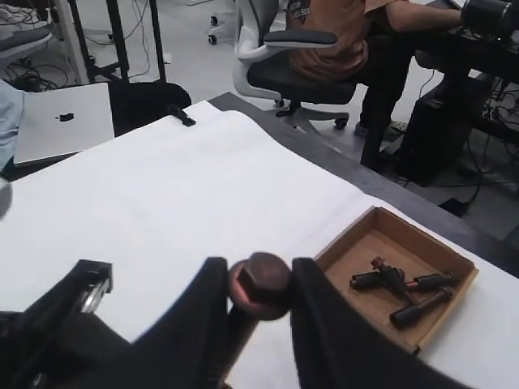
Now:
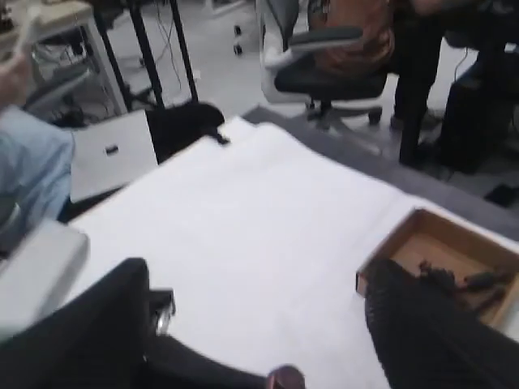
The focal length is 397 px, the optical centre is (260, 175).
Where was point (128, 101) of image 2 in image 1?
[91, 74]
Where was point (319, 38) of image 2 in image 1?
[294, 38]
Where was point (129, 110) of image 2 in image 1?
[91, 82]
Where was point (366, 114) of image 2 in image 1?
[333, 119]
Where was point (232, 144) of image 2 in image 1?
[196, 126]
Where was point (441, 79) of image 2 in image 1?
[406, 96]
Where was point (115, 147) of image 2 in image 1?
[70, 115]
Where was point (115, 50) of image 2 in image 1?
[83, 22]
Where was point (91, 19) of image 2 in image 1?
out of view
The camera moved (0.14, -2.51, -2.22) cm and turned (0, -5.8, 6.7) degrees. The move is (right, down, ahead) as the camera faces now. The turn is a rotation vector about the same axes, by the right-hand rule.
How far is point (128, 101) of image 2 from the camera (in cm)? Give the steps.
Match in image 1: (91, 74)
Lens distortion: small
With the camera's turn undone = (91, 74) rotated by (0, 5.8, -6.7) degrees = (127, 95)
Disparity in y = 95 - 101 = -6 px, too small to triangulate
Depth ≈ 239.1 cm
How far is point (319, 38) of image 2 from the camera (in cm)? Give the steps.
Match in image 1: (294, 38)
Lens distortion: small
With the camera's turn undone = (294, 38) rotated by (0, 5.8, -6.7) degrees = (318, 31)
Disparity in y = 31 - 38 = -7 px, too small to triangulate
Depth ≈ 135.4 cm
